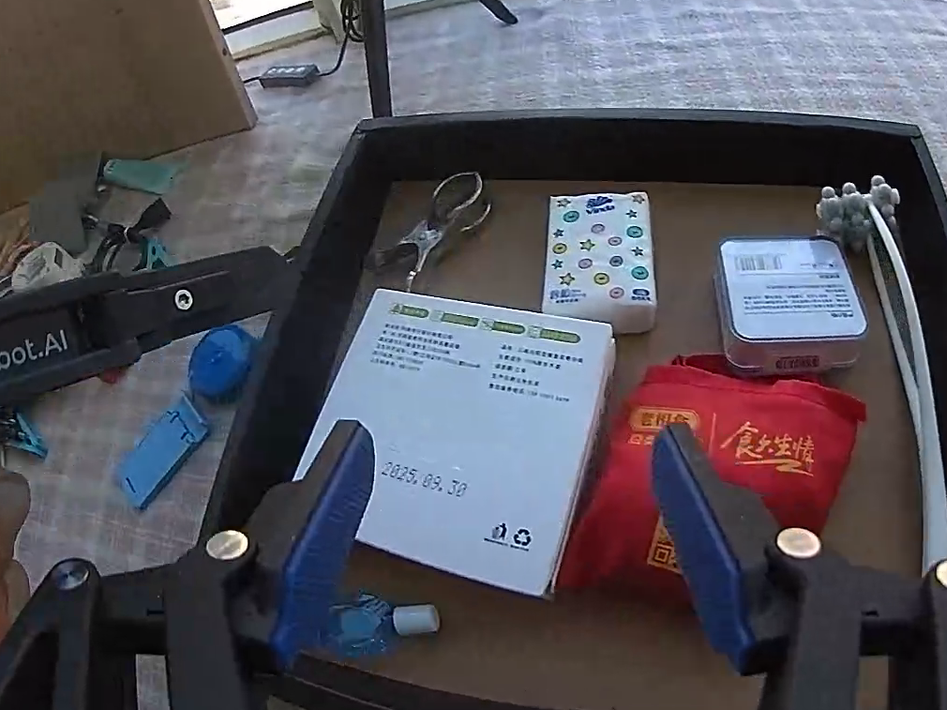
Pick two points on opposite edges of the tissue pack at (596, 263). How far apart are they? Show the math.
Physical size ≈ 5.5 cm
Edge pixels: (544, 263), (654, 263)
Size in pixels = 654 - 544 = 110 px
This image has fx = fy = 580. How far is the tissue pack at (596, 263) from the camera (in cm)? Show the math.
Depth = focal length * physical size / size in pixels = 580 * 5.5 / 110 = 29.0 cm
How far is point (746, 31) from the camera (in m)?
0.42
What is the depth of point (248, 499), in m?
0.24
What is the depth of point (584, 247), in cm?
28.6
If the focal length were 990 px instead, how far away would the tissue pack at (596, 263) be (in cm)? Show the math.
Depth = focal length * physical size / size in pixels = 990 * 5.5 / 110 = 49.5 cm
